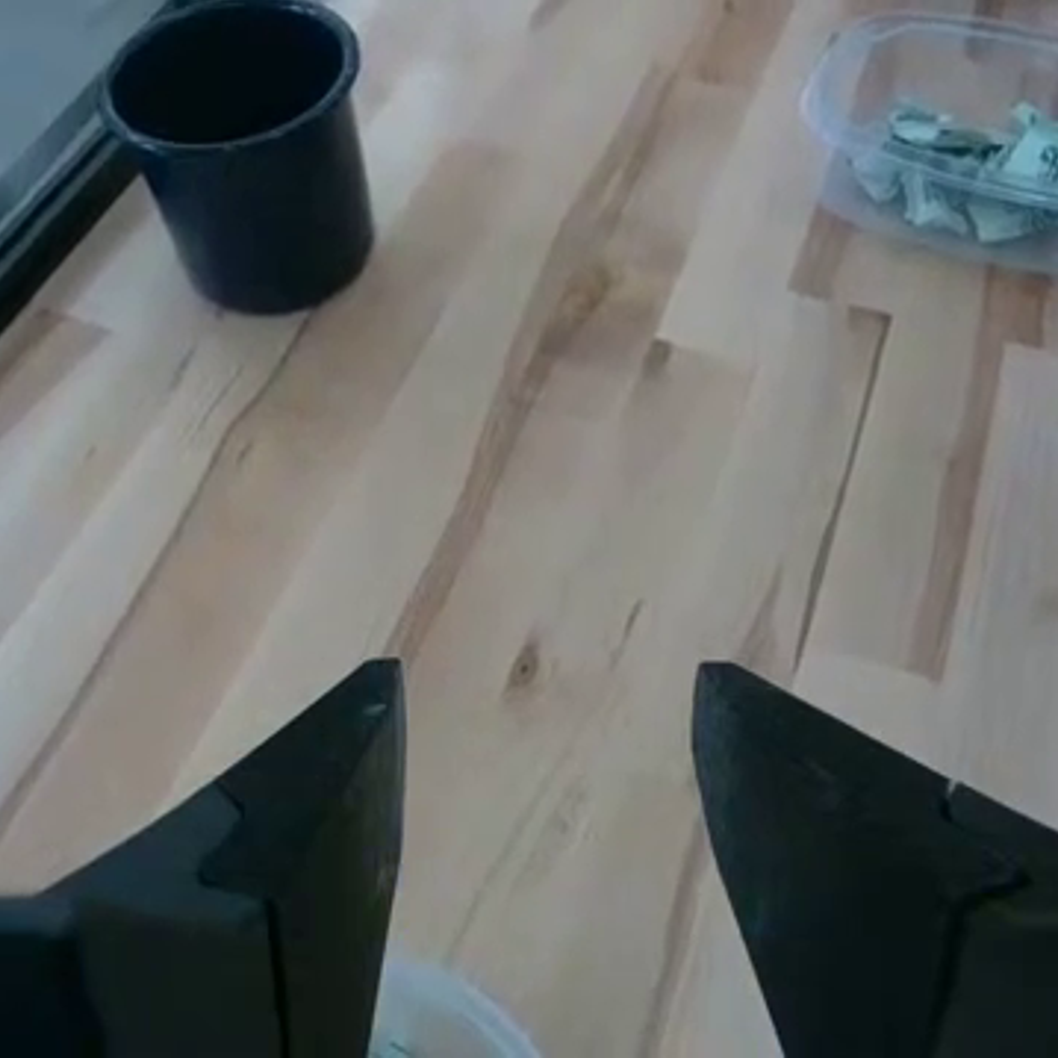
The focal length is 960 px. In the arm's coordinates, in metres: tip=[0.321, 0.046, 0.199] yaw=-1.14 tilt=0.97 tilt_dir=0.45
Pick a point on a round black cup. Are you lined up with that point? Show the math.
Round black cup: pixel (231, 75)
Where the gripper would land if it went straight down: (531, 1008)
Gap right in the picture ≈ -0.115 m
Gap up in the picture ≈ 0.354 m
Picture right, in the arm's axes = (cos(yaw), sin(yaw)) = (cos(-1.14), sin(-1.14)) = (0.418, -0.909)
Picture up, in the arm's axes = (-sin(yaw), cos(yaw)) = (0.909, 0.418)
Move = gap right × picture right + gap up × picture up = -0.115 × (0.418, -0.909) + 0.354 × (0.909, 0.418) = (0.274, 0.253) m
Target = tip + move = (0.321, 0.046) + (0.274, 0.253) = (0.595, 0.299) m
Distance to move = √(0.274² + 0.253²) = 0.373 m
Lined up (within 0.02 m)? 0.373 ≥ 0.02, so no
